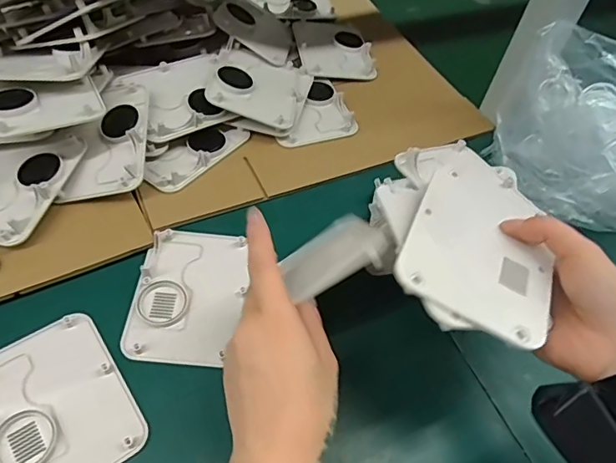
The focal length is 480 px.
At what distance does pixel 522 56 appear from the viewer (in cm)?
52.5

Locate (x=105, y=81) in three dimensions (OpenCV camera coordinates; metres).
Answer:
(-0.215, -0.159, 0.508)

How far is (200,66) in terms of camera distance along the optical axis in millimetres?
538

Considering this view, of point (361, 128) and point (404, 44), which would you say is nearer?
point (361, 128)

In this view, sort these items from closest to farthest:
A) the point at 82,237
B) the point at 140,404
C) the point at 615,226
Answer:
the point at 140,404 → the point at 82,237 → the point at 615,226

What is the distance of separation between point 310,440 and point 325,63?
18.91 inches

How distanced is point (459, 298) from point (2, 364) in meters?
0.337

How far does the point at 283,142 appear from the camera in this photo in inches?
20.93

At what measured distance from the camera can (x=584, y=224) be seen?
474 millimetres

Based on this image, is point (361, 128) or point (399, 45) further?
point (399, 45)

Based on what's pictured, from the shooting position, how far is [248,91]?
1.723 ft

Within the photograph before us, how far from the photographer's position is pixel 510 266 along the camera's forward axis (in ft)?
1.021

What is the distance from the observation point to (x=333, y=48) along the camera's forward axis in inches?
24.93

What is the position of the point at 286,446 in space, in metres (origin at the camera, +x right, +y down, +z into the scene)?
(-0.011, 0.115, 0.256)

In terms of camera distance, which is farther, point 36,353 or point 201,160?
point 201,160

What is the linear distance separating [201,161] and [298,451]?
0.318 meters

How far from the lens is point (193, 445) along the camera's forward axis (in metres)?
0.346

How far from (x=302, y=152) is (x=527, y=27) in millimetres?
273

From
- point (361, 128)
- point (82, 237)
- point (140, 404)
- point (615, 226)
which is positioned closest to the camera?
point (140, 404)

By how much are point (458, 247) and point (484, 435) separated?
16.9 centimetres

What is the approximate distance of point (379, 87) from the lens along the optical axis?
602mm

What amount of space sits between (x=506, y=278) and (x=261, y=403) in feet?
0.555

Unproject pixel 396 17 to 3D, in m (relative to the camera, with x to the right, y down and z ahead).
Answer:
(0.142, -0.341, 0.766)
